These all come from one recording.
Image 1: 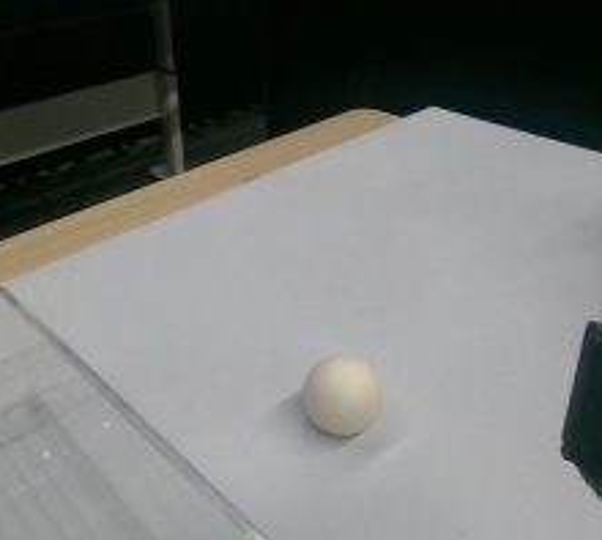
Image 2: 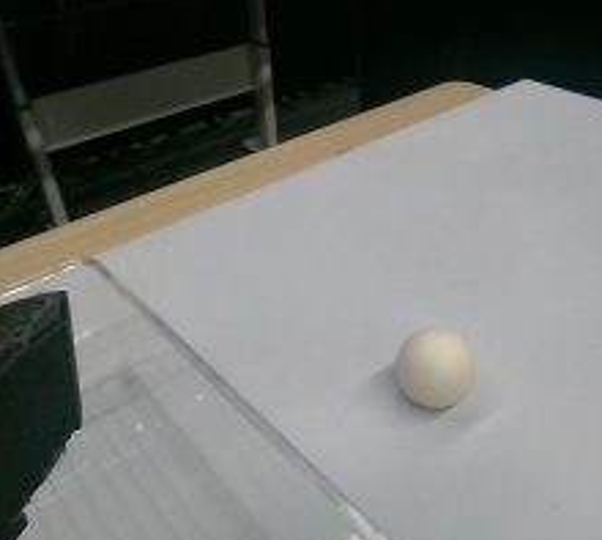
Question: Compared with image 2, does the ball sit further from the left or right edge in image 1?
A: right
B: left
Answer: A

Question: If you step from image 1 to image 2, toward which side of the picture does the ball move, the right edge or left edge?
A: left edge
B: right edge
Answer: B

